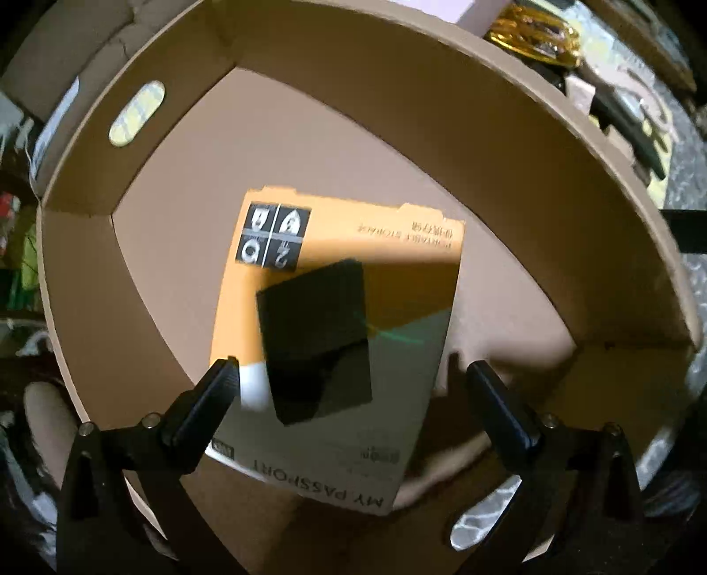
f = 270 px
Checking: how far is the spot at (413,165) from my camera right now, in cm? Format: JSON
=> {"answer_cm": 14.4}
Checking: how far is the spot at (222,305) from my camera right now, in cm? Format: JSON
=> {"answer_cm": 11.0}
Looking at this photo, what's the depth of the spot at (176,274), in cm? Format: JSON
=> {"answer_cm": 16.4}
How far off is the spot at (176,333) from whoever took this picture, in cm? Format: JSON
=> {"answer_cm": 15.8}
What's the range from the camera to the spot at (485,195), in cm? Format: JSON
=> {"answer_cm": 12.0}
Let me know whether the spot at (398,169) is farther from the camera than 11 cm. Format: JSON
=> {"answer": true}
